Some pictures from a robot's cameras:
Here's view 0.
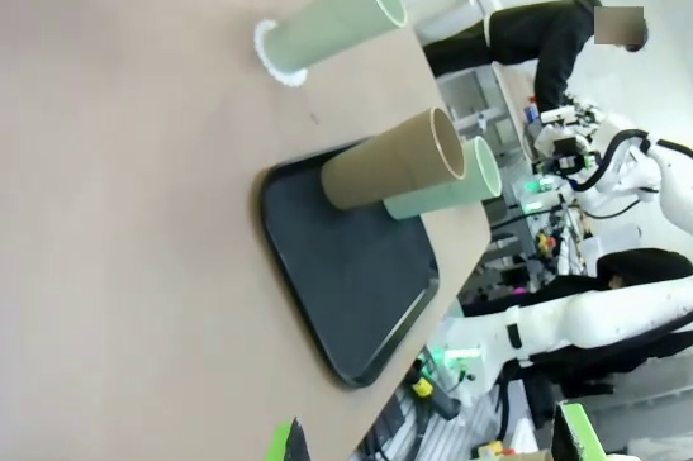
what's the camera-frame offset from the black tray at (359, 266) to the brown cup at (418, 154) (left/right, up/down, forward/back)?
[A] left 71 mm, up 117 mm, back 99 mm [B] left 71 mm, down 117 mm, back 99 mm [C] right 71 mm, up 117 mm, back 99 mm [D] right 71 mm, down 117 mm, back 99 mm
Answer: C
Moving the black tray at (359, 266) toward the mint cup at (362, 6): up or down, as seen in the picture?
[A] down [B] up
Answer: B
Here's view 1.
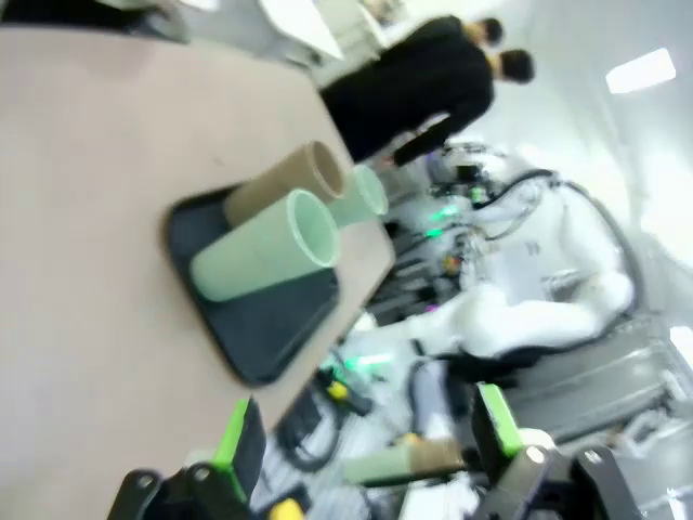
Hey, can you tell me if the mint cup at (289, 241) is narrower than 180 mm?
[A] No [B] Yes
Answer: B
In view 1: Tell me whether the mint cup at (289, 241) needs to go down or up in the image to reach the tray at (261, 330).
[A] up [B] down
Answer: B
